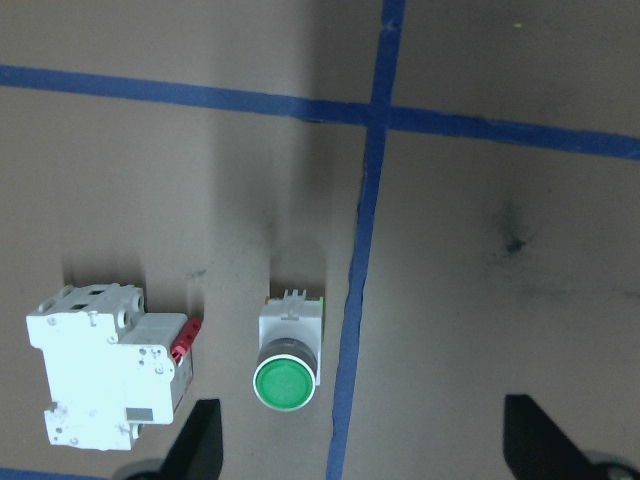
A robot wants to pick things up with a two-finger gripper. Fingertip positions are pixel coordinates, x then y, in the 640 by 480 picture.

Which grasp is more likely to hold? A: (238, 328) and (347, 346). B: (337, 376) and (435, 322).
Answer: A

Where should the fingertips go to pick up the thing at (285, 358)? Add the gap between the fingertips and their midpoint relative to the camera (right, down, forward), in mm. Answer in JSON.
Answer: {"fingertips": [[240, 345], [344, 344]], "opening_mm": 50, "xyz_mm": [-16, 52, 224]}

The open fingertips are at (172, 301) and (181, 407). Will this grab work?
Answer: Yes

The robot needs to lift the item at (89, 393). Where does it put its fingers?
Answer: [[105, 271], [187, 402]]

